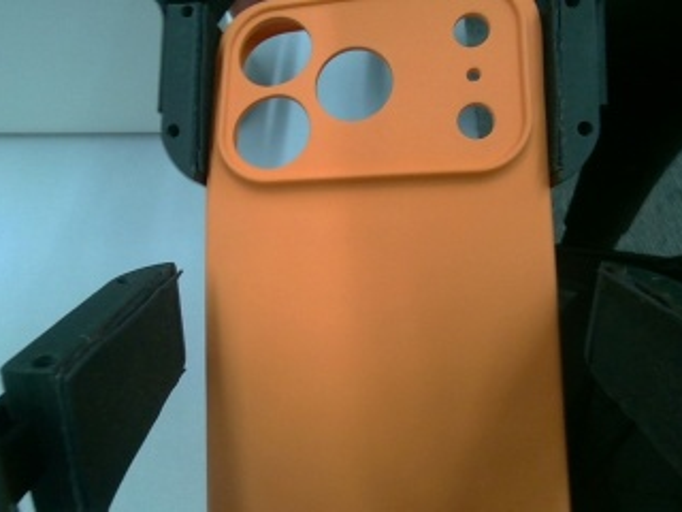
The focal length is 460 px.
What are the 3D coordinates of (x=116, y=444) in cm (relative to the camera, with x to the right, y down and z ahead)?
(-3.2, 2.7, 6.6)

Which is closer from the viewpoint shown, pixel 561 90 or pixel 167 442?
pixel 561 90

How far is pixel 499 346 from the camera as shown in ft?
0.290

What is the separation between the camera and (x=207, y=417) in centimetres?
9.1

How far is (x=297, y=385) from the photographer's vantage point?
9.0 cm

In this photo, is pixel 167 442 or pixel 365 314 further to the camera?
pixel 167 442

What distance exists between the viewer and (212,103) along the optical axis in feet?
0.328

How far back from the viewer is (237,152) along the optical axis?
95 mm

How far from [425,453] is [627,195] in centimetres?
42.4

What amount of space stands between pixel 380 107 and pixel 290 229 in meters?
0.033

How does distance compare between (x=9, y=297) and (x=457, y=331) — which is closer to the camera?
(x=457, y=331)

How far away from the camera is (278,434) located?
9.0 centimetres

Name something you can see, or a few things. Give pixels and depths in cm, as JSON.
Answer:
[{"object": "orange phone case", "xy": [386, 310], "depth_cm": 9.0}]

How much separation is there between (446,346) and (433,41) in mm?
63

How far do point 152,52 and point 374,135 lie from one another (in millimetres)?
173

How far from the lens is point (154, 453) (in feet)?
0.610

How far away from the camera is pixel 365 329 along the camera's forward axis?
9.0cm

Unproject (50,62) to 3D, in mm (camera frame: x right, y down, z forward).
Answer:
(-143, -95, 224)
